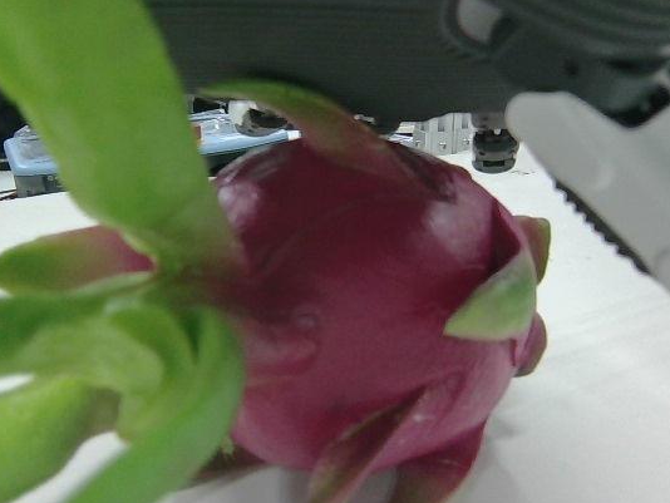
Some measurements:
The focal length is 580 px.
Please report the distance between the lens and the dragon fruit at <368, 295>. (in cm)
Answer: Somewhere near 12.2 cm.
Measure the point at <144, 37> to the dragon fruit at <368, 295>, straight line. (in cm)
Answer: The distance is about 6.8 cm.
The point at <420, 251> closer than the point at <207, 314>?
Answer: nope
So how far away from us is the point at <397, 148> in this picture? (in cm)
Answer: Around 13.0 cm.
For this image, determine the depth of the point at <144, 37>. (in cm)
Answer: Close to 7.4 cm.
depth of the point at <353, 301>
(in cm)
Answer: 12.2 cm from the camera.
